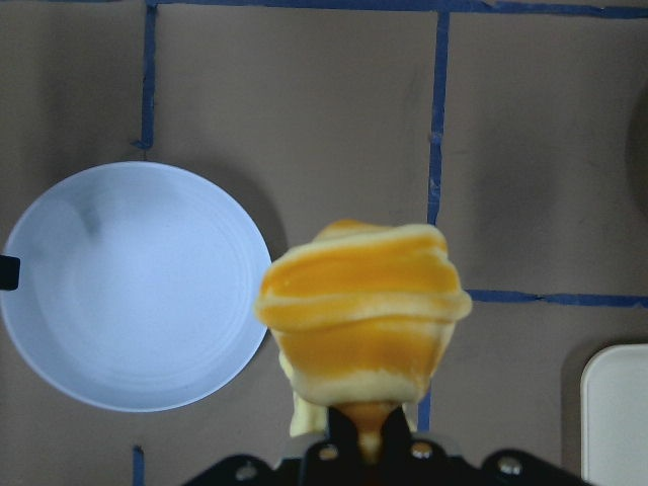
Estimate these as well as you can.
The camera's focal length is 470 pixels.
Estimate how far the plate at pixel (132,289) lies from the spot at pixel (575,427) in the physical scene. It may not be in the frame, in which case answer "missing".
~40.0 centimeters.
